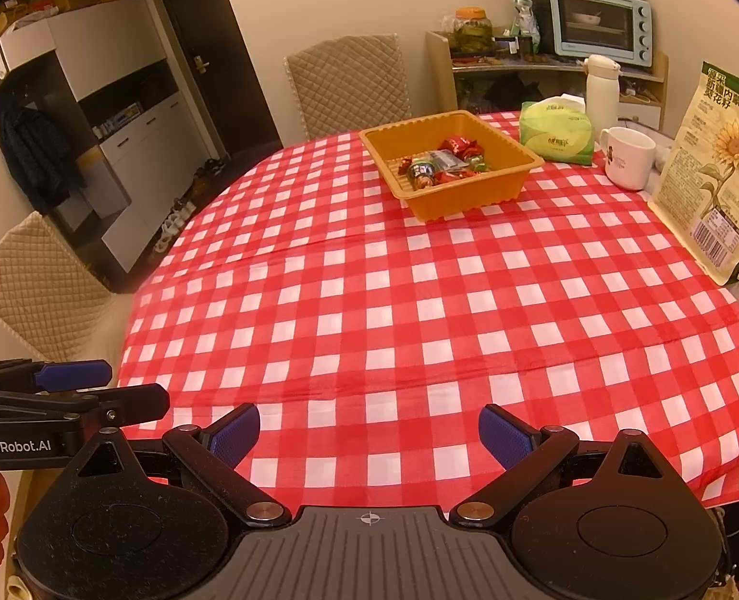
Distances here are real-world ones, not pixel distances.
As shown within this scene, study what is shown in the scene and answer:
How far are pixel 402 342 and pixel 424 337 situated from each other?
23 mm

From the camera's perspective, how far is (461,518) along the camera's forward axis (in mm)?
54

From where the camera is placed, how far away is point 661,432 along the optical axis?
0.22m

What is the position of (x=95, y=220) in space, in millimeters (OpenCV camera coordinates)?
(-1927, -594, 1956)

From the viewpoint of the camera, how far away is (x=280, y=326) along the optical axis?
40.9 cm

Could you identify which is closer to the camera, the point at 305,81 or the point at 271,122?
the point at 305,81

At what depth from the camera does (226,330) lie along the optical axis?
42.6 cm

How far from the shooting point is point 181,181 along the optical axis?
2.60 metres

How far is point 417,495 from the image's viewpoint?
0.25 m

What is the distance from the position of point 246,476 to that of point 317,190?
0.48 m

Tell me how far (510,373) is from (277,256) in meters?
0.35

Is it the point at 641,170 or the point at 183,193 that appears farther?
the point at 183,193

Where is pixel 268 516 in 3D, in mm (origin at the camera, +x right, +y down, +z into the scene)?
(-18, 38, 54)

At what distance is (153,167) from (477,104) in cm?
227.6

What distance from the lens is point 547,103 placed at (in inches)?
19.87

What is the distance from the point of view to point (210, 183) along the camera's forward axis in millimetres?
2774

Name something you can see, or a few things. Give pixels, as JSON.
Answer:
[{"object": "small blue oven", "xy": [600, 24]}]

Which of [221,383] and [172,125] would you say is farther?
[172,125]
